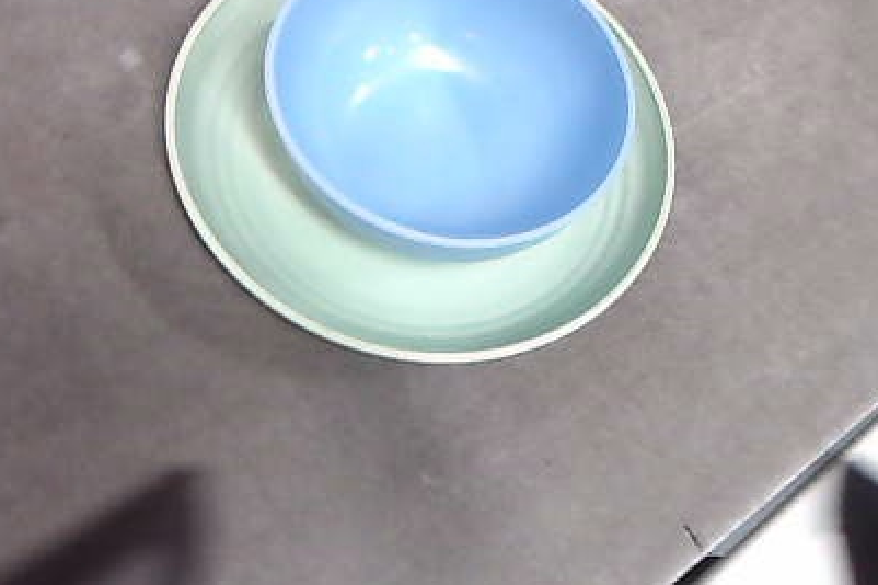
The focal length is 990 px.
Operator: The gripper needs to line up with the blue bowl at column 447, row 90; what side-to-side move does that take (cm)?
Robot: left 3.1
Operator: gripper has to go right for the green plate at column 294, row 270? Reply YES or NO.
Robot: NO
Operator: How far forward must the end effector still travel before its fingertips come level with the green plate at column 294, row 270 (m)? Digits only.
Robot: 0.242
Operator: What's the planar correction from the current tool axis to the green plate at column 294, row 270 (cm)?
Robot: left 8.5, down 6.7
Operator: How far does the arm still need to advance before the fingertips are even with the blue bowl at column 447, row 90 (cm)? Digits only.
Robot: 31.5
